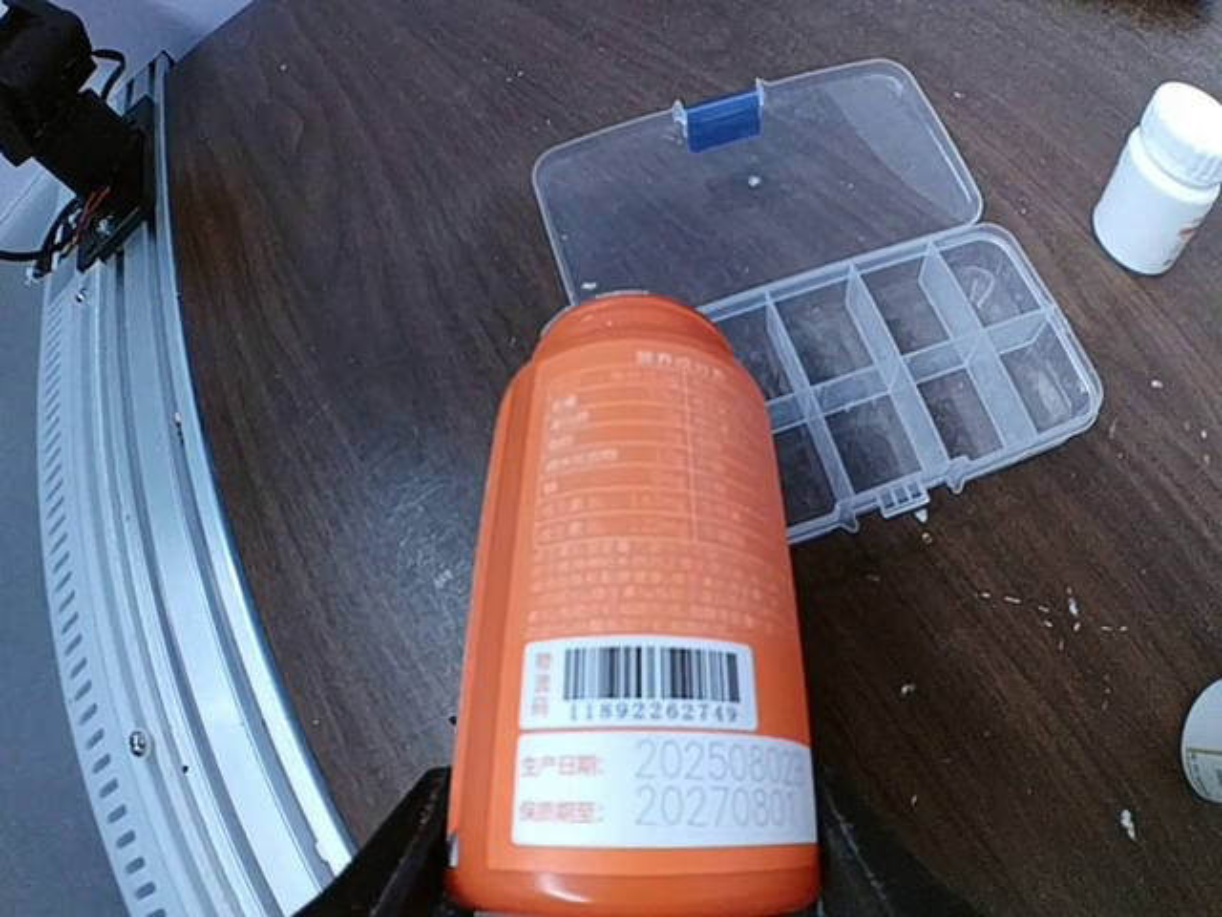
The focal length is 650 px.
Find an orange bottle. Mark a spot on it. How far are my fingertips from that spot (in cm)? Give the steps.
Where the fingertips would meet: at (630, 800), depth ≈ 9.2 cm
Orange bottle: at (634, 774), depth ≈ 6.4 cm
Ahead = object depth - fingertip depth = 6.4 - 9.2 = -2.8 cm
Right of the fingertips ≈ 0.0 cm
Down from the fingertips ≈ -2.0 cm
Distance = √(ahead² + right² + down²) = √((-2.8)² + 0.0² + (-2.0)²) = 3.4 cm
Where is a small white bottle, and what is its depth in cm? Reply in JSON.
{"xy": [1148, 195], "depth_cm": 13.4}
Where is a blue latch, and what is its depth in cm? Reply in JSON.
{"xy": [728, 119], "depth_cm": 19.1}
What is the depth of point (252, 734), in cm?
17.4
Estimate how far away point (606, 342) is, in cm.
10.3
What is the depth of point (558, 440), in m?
0.093
